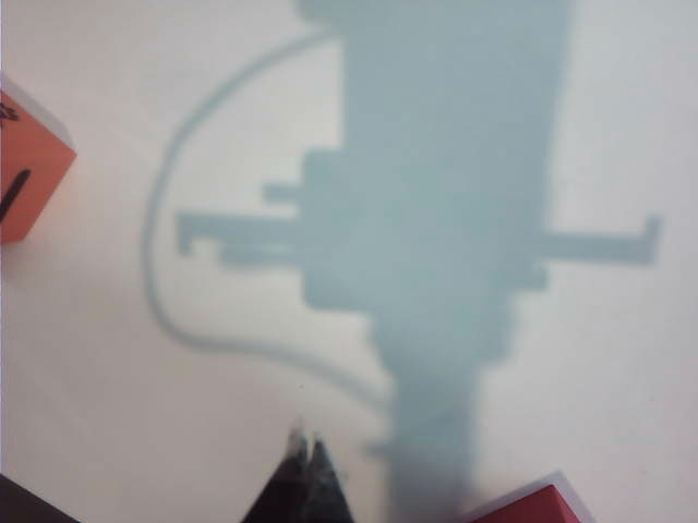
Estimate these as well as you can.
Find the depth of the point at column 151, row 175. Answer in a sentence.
The distance from the camera to the point at column 151, row 175 is 8.2 inches.
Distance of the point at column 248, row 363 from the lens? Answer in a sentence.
The point at column 248, row 363 has a depth from the camera of 8.8 inches.
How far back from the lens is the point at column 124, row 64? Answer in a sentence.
The distance between the camera and the point at column 124, row 64 comes out to 7.8 inches.
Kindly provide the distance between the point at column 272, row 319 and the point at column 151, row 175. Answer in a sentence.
distance from the point at column 272, row 319 to the point at column 151, row 175 is roughly 3.1 inches
